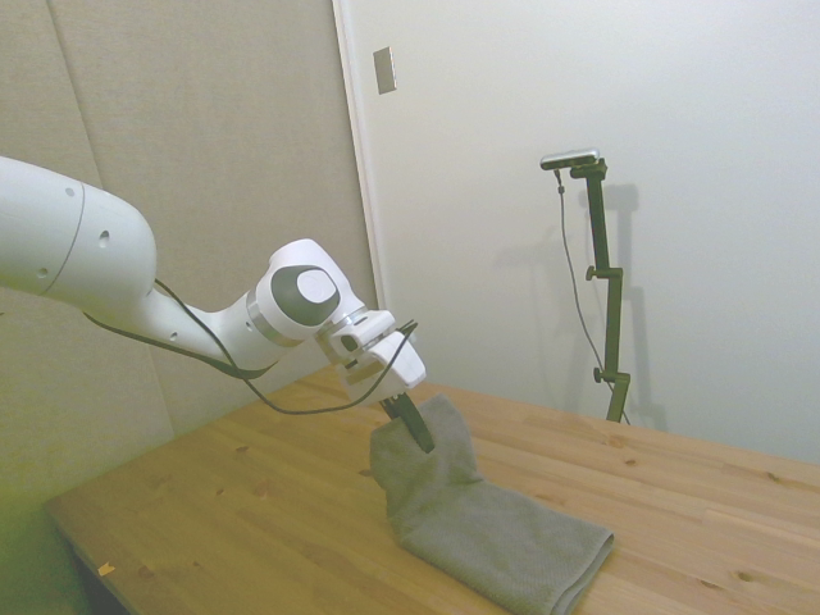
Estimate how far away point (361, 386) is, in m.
0.750
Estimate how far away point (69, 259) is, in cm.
42.7
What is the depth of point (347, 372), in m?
0.762
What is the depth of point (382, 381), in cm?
69.0
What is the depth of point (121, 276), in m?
0.461
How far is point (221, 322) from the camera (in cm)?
65.2
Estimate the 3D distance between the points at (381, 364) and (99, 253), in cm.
35.0
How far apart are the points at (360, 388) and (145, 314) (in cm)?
32.2
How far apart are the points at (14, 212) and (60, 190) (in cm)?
4.1
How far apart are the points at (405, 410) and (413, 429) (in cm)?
3.0
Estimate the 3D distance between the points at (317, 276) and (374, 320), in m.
0.094
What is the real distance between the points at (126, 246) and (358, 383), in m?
0.386
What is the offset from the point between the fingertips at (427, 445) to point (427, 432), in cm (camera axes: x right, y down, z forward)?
0.0, -2.0, -0.5
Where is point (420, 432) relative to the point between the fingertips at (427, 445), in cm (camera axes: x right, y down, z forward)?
-0.9, -2.1, -1.0
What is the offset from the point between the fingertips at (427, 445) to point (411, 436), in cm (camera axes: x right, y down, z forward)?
-2.2, -1.4, -0.5
